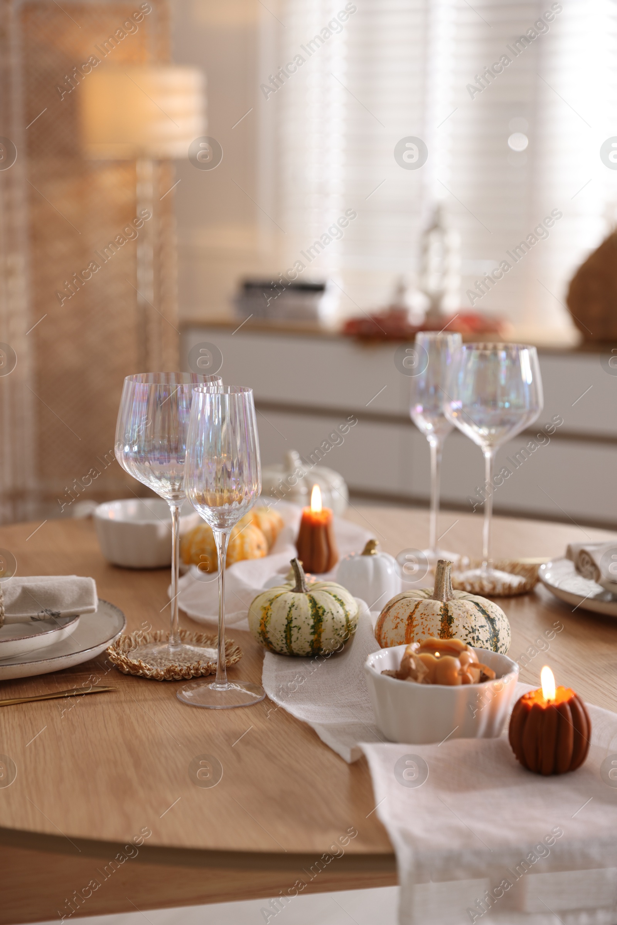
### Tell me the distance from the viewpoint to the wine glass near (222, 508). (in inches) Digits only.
45.3

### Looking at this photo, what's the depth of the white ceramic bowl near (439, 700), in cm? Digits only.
107.0

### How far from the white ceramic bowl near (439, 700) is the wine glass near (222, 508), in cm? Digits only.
22.9

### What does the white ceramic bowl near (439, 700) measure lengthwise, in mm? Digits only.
104

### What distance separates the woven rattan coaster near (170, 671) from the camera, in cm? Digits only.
123.2

